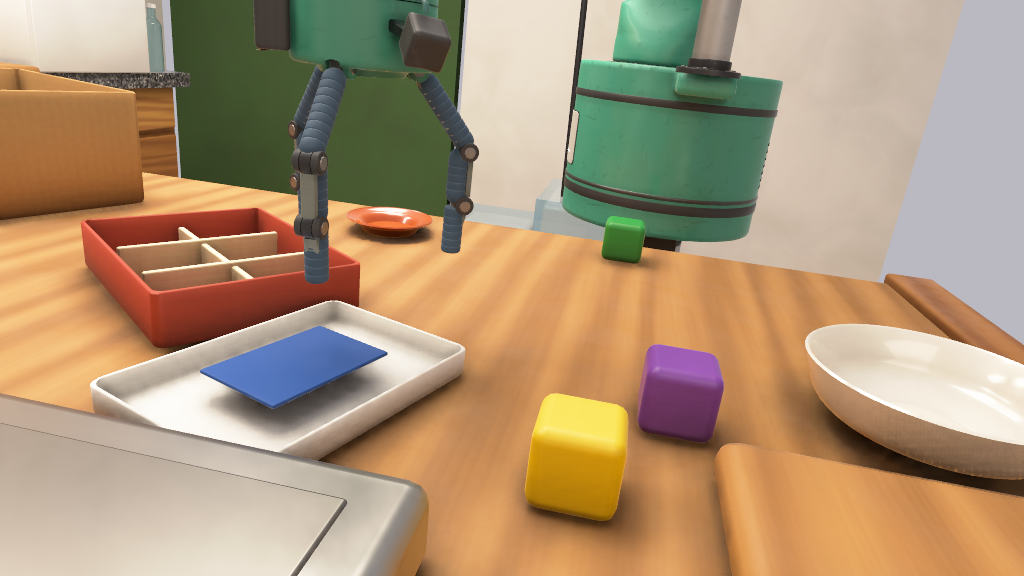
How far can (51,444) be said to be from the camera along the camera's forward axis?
285 mm

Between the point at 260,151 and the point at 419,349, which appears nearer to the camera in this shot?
the point at 419,349

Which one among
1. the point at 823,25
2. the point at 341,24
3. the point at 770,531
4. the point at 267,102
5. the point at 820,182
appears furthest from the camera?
the point at 267,102

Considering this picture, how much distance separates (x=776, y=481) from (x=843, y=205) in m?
3.366

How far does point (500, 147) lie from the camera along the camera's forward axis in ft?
11.612

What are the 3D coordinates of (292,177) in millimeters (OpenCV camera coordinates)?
(-180, -91, 533)

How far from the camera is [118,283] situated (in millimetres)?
525

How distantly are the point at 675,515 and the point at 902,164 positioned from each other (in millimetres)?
3447

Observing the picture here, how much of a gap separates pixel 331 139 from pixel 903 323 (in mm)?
3494

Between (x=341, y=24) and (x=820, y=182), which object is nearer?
(x=341, y=24)

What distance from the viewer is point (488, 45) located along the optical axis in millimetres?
3388

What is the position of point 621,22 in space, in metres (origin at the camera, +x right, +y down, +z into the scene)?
(0.182, -0.441, 1.081)

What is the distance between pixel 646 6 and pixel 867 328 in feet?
2.371

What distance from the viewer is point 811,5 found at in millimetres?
3055

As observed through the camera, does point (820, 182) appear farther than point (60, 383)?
Yes

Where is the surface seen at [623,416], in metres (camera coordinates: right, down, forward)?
(0.061, 0.071, 0.357)

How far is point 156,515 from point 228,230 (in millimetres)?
501

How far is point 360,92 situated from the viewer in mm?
3635

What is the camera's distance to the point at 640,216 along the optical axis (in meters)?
1.041

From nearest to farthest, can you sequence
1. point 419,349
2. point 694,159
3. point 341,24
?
1. point 341,24
2. point 419,349
3. point 694,159

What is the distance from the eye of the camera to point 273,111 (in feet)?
12.359

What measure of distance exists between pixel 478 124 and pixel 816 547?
3391 mm

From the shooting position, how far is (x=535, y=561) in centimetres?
31.4
